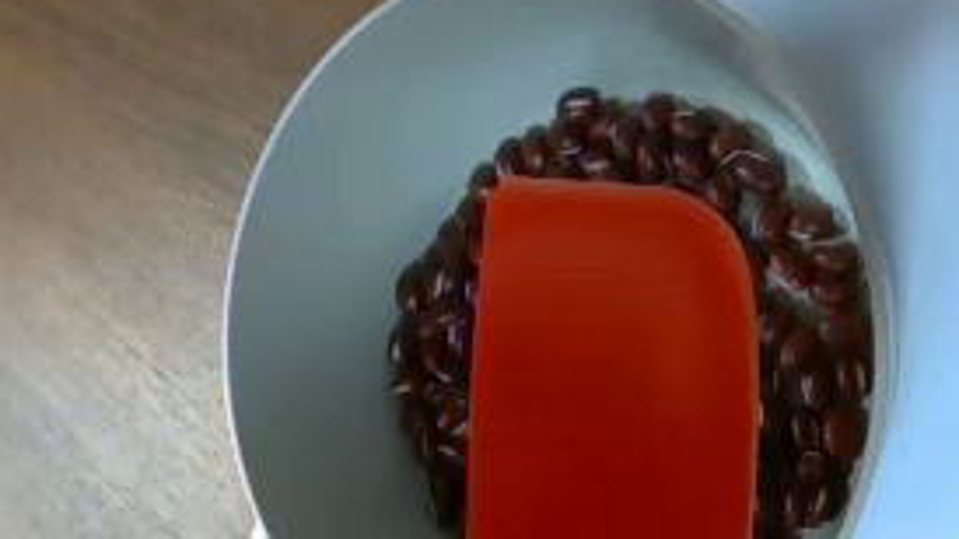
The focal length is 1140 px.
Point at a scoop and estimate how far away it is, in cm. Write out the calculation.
Position in the image: (614, 355)
Edge pixels: (471, 506), (747, 523)
Size in the image = sqrt((747 - 471)**2 + (523 - 506)**2) = 277 px
True size ~ 2.5 cm
Distance from the camera = focal length * true size / size in the image = 1140 * 2.5 / 277 = 10.3 cm
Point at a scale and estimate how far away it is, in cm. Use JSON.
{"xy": [939, 61], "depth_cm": 17.6}
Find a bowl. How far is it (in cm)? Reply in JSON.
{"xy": [530, 22], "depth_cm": 18.5}
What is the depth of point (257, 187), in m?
0.199
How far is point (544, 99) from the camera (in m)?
0.209
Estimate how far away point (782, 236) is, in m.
0.188
